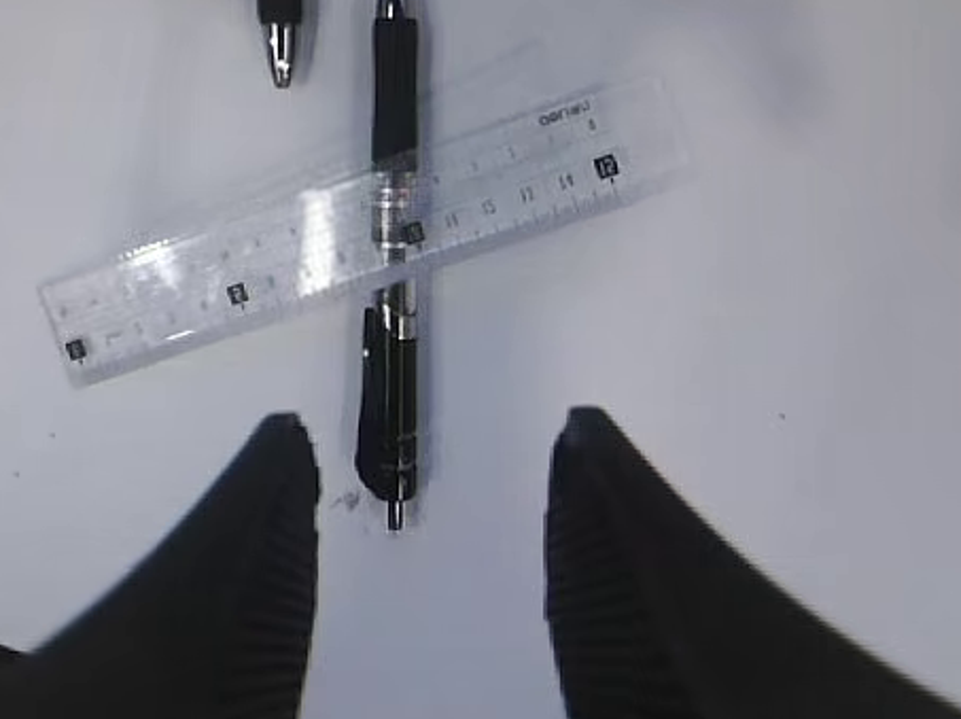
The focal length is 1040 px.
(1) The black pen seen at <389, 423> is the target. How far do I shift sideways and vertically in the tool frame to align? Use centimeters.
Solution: Go 0.7 cm left and 8.5 cm down.
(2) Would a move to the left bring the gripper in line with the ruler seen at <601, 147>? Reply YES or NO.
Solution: NO.
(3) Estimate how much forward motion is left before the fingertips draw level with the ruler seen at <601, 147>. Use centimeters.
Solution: Close to 12.8 cm.
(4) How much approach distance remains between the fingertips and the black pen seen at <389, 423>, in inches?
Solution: 4.8 in more.
